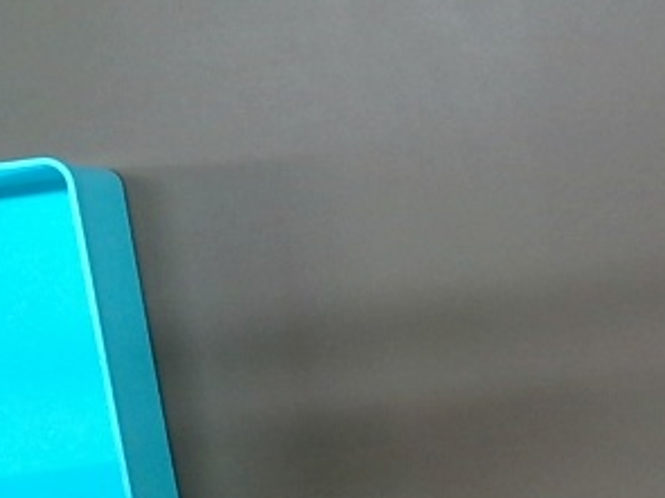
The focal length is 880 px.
Q: From the camera, how far is the spot at pixel column 269, row 458?
A: The spot at pixel column 269, row 458 sits 0.591 m from the camera.
Q: Need depth of the spot at pixel column 654, row 104 from the camera.
A: The camera is separated from the spot at pixel column 654, row 104 by 0.535 m.
Q: Could you tell me how far apart the spot at pixel column 451, row 95 and the spot at pixel column 269, row 458 really are?
A: The segment joining the spot at pixel column 451, row 95 and the spot at pixel column 269, row 458 has a length of 0.268 m.
Q: Estimate the distance between the camera and the spot at pixel column 451, row 95.
A: The depth of the spot at pixel column 451, row 95 is 0.547 m.
